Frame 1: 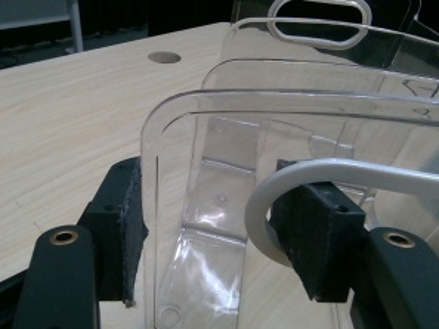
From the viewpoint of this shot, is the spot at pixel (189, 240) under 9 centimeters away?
No
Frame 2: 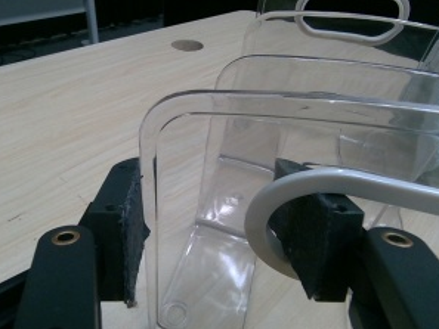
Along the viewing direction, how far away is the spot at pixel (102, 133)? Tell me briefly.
It's about 29.4 centimeters away.
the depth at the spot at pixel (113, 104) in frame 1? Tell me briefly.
About 34.6 centimeters from the camera.
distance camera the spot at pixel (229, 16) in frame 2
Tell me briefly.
Depth: 62.4 centimeters.
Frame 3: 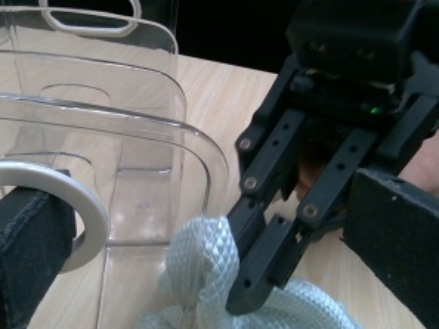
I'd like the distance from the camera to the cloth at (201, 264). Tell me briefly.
Around 11.3 centimeters.
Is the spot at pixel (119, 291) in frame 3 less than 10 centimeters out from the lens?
No
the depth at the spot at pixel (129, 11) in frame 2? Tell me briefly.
Estimated at 240.1 centimeters.
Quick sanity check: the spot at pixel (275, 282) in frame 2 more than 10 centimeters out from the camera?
Yes
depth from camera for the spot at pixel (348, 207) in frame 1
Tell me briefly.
It's 7.5 centimeters away.
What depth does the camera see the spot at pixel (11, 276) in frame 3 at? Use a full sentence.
The spot at pixel (11, 276) in frame 3 sits about 5.9 centimeters away.
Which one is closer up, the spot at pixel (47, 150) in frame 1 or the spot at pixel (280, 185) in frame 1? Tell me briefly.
The spot at pixel (280, 185) in frame 1 is closer.
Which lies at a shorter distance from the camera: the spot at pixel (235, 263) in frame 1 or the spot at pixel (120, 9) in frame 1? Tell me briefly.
I'd say the spot at pixel (235, 263) in frame 1.
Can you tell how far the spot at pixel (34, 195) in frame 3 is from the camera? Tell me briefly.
7.3 centimeters, roughly.
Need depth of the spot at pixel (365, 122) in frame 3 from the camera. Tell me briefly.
Its depth is about 14.3 centimeters.
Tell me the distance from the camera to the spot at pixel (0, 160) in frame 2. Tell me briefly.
I'd say 25.0 centimeters.
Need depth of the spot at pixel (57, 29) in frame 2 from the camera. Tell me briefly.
210.8 centimeters or so.
